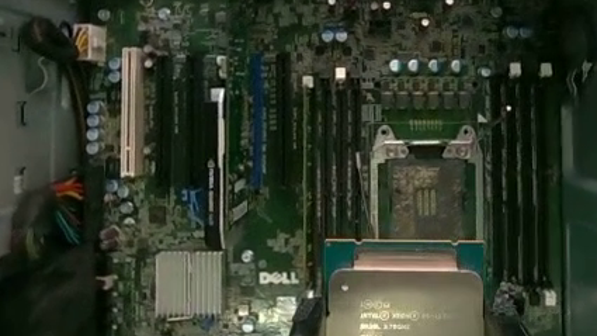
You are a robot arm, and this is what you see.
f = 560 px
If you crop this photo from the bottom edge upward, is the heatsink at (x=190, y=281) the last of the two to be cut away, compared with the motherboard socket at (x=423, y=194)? no
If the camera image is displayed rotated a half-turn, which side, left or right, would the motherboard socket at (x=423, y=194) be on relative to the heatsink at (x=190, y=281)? left
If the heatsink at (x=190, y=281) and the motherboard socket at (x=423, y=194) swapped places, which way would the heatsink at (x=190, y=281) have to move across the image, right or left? right
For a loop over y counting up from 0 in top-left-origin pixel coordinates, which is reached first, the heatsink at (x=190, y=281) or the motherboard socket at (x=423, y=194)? the motherboard socket
